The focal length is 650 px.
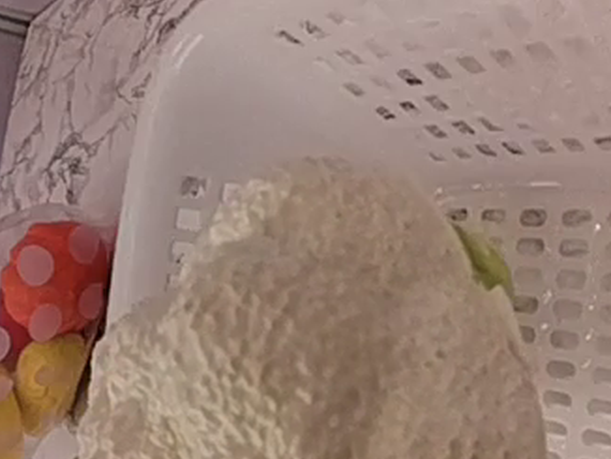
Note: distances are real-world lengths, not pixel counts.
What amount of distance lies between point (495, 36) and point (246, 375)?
105mm

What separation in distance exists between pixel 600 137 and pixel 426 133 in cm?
5.7

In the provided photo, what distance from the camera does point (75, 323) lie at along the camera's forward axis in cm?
40.8

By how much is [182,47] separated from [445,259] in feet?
0.415

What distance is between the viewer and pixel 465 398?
3.30 inches

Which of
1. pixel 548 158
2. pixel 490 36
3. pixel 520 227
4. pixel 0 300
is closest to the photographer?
pixel 490 36

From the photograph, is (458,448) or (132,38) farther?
(132,38)

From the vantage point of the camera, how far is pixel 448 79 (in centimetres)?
17.1

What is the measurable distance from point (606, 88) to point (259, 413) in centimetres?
12.0

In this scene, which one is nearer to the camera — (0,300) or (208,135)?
(208,135)

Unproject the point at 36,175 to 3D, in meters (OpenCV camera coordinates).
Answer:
(-0.280, -0.060, 0.636)

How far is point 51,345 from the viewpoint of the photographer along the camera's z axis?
1.320 ft

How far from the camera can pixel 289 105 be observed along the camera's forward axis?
0.667ft

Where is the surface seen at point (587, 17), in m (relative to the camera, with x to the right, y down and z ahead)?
(0.060, -0.047, 0.126)

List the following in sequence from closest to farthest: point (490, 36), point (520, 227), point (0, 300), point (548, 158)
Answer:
point (490, 36) → point (548, 158) → point (520, 227) → point (0, 300)

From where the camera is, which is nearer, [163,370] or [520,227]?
[163,370]

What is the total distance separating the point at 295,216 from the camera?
102 millimetres

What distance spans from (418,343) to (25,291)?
13.87 inches

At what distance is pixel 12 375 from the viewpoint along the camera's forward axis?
397 mm

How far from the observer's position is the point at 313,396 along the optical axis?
8.0cm

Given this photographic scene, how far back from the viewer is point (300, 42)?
0.173 m

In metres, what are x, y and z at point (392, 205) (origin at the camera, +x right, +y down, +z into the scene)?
(0.014, -0.004, 0.102)
